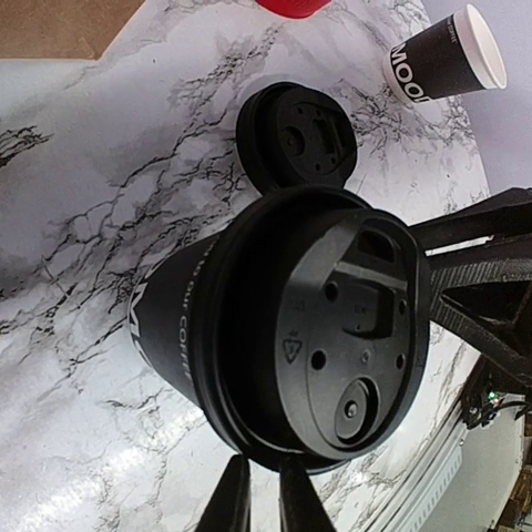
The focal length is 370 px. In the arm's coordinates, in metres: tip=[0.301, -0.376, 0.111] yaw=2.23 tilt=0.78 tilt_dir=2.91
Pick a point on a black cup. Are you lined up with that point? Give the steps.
Black cup: pixel (284, 321)
Spot straight below the gripper: (136, 385)
Gap right in the picture ≈ 0.000 m
Gap up in the picture ≈ 0.042 m
Picture right, in the arm's axes = (cos(yaw), sin(yaw)) = (cos(2.23), sin(2.23)) = (-0.612, 0.790)
Picture up, in the arm's axes = (-sin(yaw), cos(yaw)) = (-0.790, -0.612)
Move = gap right * picture right + gap up * picture up = 0.000 * (-0.612, 0.790) + 0.042 * (-0.790, -0.612) = (-0.033, -0.026) m
Target = tip + move = (0.301, -0.376) + (-0.033, -0.026) = (0.268, -0.402) m
Distance to move = sqrt((-0.033)^2 + (-0.026)^2) = 0.042 m
Lined up (within 0.02 m)? 0.042 >= 0.02, so no
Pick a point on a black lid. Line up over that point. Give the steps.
Black lid: pixel (294, 132)
Spot straight below the gripper: (136, 385)
Gap right in the picture ≈ 0.091 m
Gap up in the picture ≈ 0.144 m
Picture right, in the arm's axes = (cos(yaw), sin(yaw)) = (cos(2.23), sin(2.23)) = (-0.612, 0.790)
Picture up, in the arm's axes = (-sin(yaw), cos(yaw)) = (-0.790, -0.612)
Move = gap right * picture right + gap up * picture up = 0.091 * (-0.612, 0.790) + 0.144 * (-0.790, -0.612) = (-0.169, -0.016) m
Target = tip + move = (0.301, -0.376) + (-0.169, -0.016) = (0.132, -0.392) m
Distance to move = sqrt((-0.169)^2 + (-0.016)^2) = 0.170 m
Already lined up (within 0.02 m)? 0.170 >= 0.02, so no
